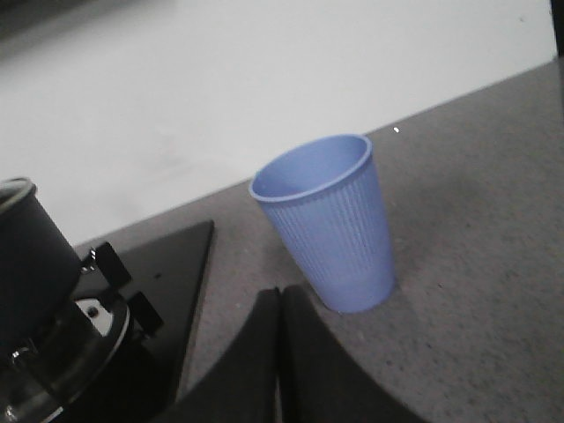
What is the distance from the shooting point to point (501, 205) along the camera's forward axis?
33.6 cm

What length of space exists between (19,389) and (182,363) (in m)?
0.121

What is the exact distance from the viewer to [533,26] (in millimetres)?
543

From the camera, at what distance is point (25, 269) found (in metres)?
0.305

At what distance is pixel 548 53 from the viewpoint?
55.8cm

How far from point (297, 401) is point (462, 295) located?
231 millimetres

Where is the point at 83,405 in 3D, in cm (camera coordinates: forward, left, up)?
(31.3, 14.5, -14.6)

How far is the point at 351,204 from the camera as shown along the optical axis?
9.68 inches

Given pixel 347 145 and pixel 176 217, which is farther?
pixel 176 217

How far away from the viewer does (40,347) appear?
31.7 cm

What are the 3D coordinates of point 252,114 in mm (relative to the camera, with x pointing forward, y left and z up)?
(566, 43, 116)

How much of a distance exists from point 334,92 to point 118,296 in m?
0.354

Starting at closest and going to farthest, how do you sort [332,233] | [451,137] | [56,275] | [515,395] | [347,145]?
[515,395]
[332,233]
[347,145]
[56,275]
[451,137]

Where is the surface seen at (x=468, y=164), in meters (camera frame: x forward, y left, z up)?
(0.411, -0.173, 0.036)

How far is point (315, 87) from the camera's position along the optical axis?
55.7cm

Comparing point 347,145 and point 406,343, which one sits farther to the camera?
point 347,145

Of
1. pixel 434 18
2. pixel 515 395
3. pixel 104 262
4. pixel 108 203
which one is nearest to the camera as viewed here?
pixel 515 395

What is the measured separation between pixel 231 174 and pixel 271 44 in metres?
0.179

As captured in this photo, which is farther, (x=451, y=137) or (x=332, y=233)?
(x=451, y=137)

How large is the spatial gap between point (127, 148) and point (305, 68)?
25.3 cm

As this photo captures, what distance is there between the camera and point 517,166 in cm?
37.4

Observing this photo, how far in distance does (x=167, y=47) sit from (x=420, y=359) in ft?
1.484

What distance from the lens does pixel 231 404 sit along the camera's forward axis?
6.2 cm
